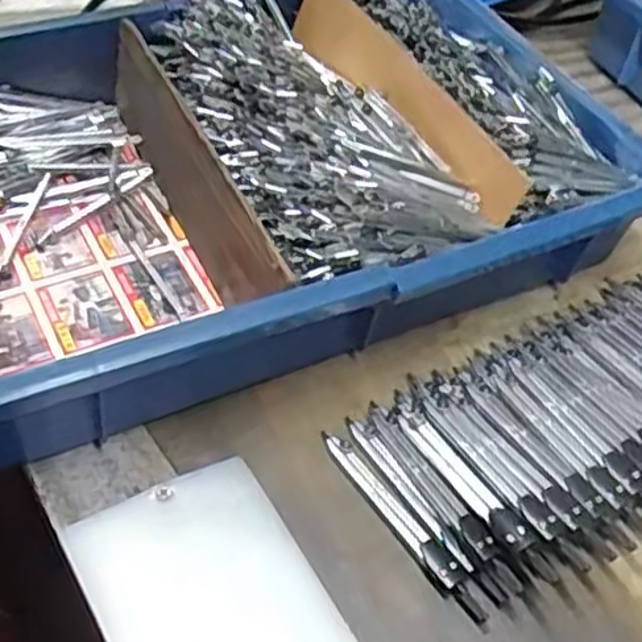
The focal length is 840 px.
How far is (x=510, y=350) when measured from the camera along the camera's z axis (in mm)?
478

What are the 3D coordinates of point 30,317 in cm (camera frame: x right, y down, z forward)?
(-15.9, -0.2, 45.2)

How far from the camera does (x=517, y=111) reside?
0.507 m

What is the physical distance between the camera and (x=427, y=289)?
1.409 feet

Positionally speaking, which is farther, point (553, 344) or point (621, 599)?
point (553, 344)

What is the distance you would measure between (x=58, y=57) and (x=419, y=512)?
35.9 cm

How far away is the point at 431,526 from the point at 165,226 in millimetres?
243

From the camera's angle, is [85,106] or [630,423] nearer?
[630,423]

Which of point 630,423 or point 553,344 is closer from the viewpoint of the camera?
point 630,423

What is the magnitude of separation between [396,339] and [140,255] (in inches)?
6.23

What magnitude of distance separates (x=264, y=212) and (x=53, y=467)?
17.8 cm

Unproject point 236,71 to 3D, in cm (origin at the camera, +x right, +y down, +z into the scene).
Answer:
(-5.0, -14.9, 49.3)

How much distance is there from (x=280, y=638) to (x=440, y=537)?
9.0 cm

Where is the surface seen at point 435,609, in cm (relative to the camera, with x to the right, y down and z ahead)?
(5.1, 12.9, 38.4)

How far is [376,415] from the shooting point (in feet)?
1.451

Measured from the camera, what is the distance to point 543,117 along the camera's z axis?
1.702 feet

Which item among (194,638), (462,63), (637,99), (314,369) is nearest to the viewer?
(194,638)

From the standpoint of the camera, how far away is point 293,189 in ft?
1.507

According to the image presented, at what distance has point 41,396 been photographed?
34.7 cm

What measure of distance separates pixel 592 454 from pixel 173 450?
0.207m

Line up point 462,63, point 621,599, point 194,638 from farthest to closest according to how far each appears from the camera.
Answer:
point 462,63 > point 621,599 > point 194,638

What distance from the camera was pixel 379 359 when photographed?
1.554ft

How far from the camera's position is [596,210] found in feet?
1.531
